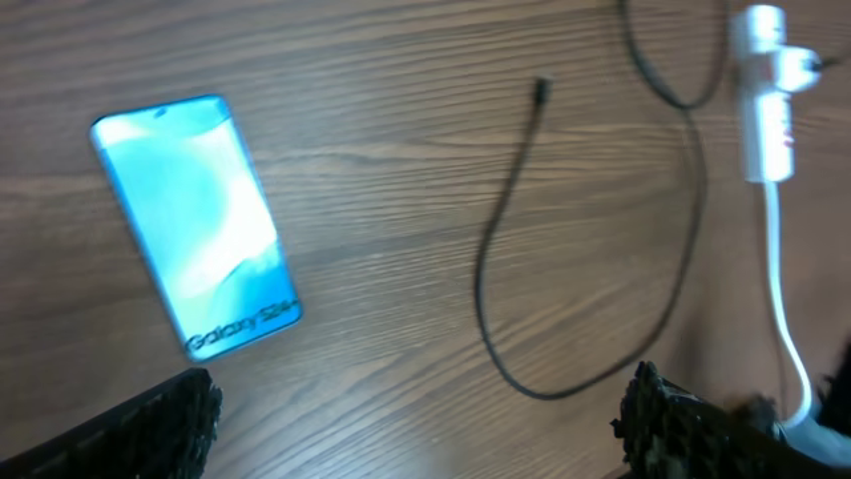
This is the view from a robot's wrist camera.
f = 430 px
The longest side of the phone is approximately 6.1 inches.
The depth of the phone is 10.1 inches.
